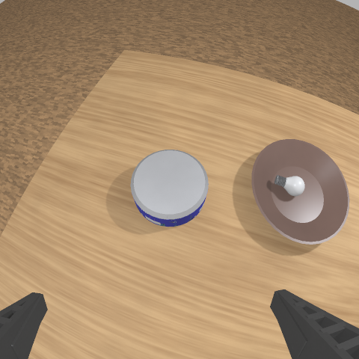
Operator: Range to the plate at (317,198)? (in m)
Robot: 0.290
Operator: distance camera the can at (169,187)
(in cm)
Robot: 26.1
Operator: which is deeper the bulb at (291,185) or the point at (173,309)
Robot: bulb at (291,185)
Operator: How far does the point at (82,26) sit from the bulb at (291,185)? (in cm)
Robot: 260.8
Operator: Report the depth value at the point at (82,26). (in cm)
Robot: 205.0
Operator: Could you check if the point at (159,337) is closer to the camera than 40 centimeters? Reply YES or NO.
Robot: YES.
